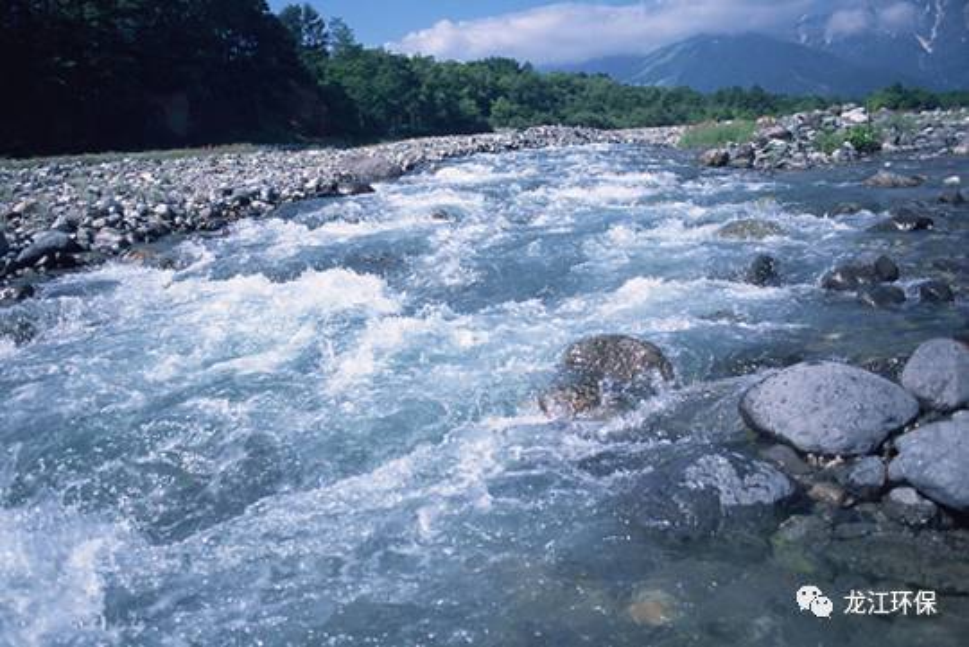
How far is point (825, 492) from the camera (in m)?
5.621
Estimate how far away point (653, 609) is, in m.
4.750
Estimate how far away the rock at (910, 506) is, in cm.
534.4
